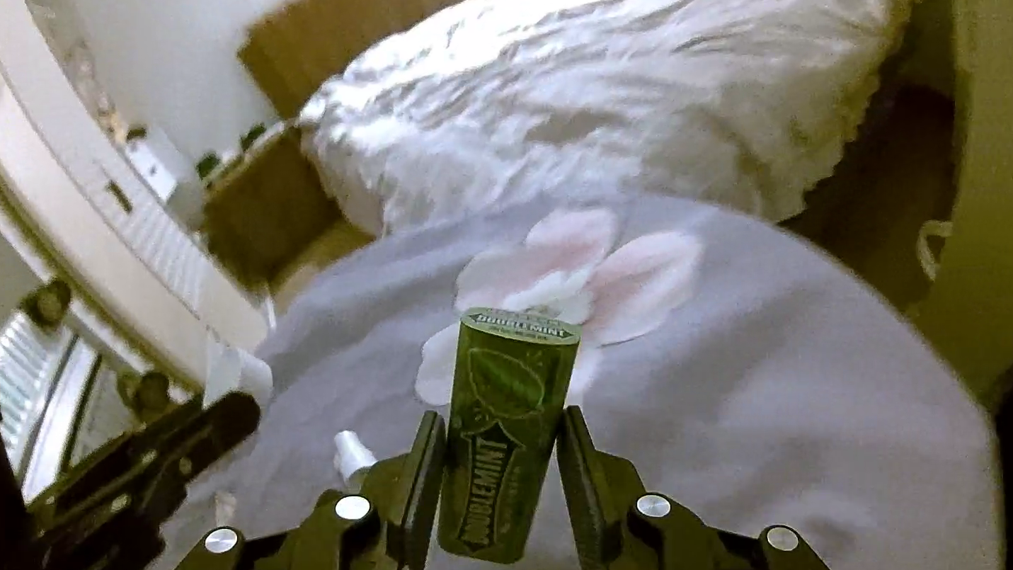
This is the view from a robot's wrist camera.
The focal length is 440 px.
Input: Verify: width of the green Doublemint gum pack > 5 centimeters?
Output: no
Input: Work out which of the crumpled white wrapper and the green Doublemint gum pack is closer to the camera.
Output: Closer: the green Doublemint gum pack
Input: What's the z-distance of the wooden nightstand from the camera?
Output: 170.7 centimeters or so.
